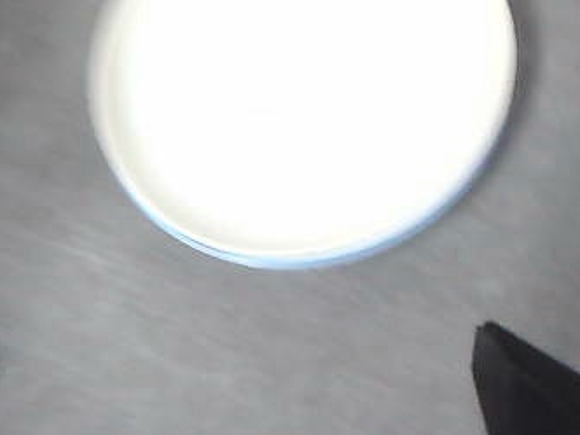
1. Please tell me the depth of point (x=117, y=269) as seen from the camera. (Unit: centimetres) Digits only.
39.2
2. Point (x=214, y=301) closer than 17 centimetres to the lens?
No
3. From the camera's point of view, is point (x=91, y=117) or point (x=378, y=376) farther away?
point (x=91, y=117)
4. So how far away from us is point (x=44, y=269) in this picture in centimetres? Digits only.
39.8
